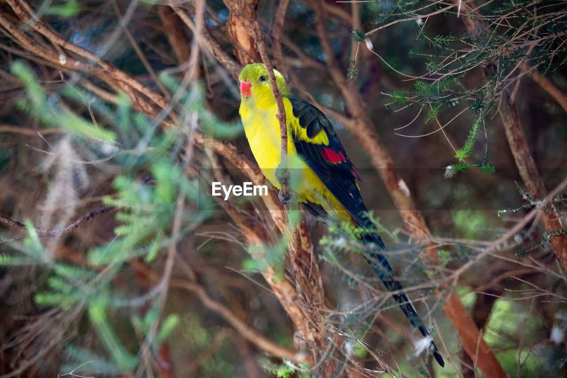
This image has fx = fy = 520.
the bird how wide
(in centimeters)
8.5cm.

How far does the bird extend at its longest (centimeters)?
39.0cm.

